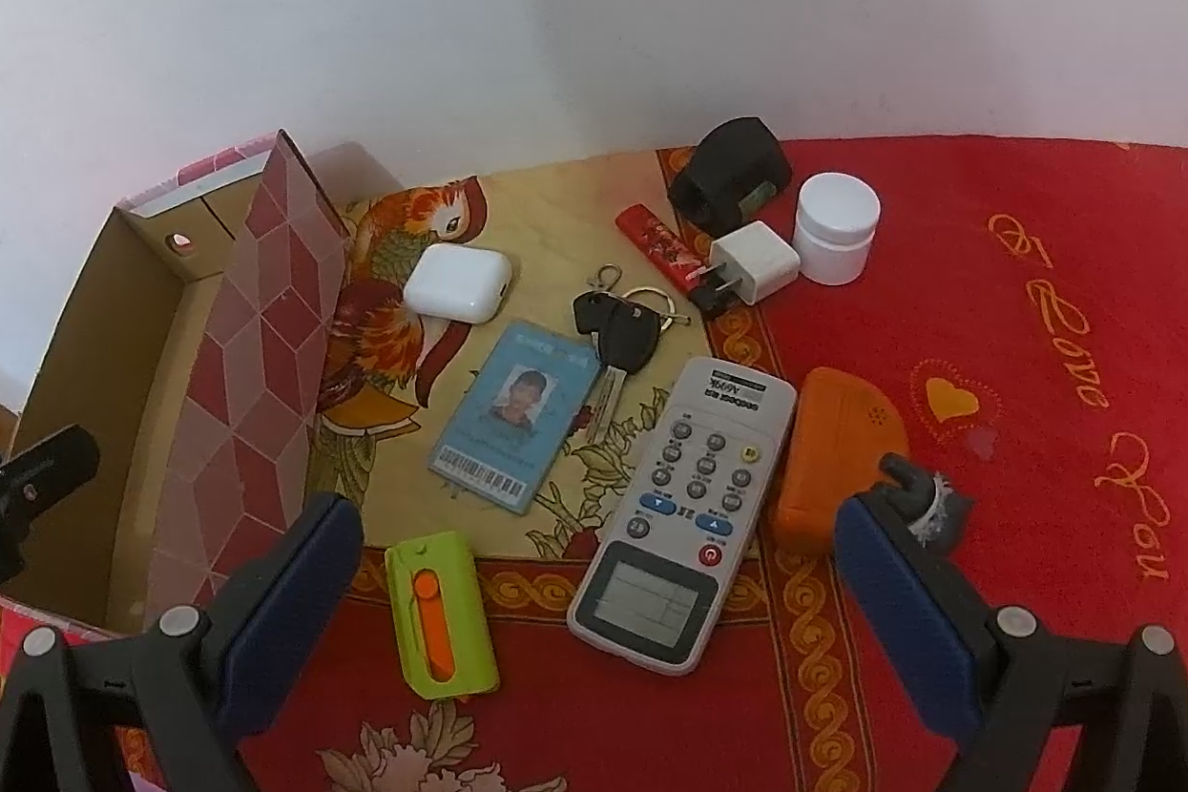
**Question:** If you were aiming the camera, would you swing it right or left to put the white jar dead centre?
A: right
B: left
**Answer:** A

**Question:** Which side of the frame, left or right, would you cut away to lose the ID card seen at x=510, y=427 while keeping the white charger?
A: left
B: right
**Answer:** A

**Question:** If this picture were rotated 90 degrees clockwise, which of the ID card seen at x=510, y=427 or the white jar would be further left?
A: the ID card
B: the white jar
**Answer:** A

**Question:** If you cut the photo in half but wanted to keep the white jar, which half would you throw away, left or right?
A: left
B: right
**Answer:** A

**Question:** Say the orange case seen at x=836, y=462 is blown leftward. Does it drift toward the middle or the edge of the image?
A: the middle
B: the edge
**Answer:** A

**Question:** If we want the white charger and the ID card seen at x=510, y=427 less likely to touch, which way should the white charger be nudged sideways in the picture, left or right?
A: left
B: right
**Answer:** B

